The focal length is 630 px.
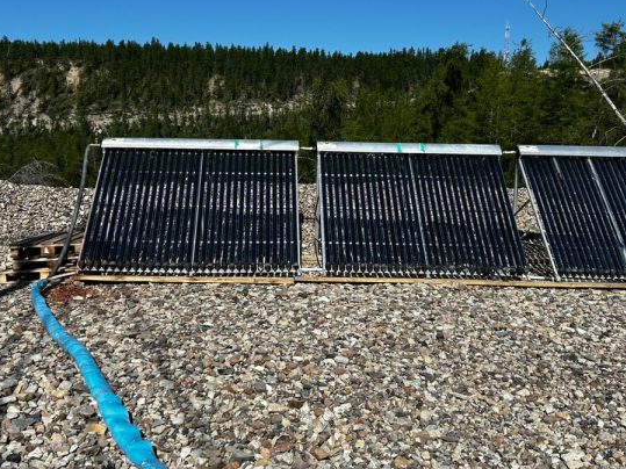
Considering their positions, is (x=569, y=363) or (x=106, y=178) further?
(x=106, y=178)

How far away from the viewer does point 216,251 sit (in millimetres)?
9004

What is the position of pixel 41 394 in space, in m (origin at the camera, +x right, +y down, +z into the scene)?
(-2.36, 1.38, 5.62)

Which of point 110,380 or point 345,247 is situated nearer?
point 110,380

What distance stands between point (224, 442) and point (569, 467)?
262 cm

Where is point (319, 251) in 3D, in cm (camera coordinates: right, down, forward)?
(11, 24, 933)

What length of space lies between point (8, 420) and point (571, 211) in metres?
7.99

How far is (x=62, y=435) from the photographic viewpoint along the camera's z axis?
5.04 metres

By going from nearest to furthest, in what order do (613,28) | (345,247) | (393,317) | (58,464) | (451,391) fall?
(58,464) < (451,391) < (393,317) < (345,247) < (613,28)

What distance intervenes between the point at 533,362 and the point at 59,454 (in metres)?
4.46

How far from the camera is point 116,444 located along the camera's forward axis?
493 cm

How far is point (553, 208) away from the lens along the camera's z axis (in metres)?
9.62

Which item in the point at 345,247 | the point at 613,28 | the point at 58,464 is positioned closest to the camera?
the point at 58,464

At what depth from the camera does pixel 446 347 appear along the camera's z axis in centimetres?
671

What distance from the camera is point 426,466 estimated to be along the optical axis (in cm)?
475

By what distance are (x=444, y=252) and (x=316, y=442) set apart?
473 cm

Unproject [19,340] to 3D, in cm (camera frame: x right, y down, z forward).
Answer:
(-304, 110, 668)

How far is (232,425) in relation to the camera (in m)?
5.20

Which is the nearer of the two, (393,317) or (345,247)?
(393,317)

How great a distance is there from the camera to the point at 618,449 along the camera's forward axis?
502 centimetres

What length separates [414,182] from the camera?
989 centimetres

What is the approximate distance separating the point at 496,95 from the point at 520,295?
28.0 m

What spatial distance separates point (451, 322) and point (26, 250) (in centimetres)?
627
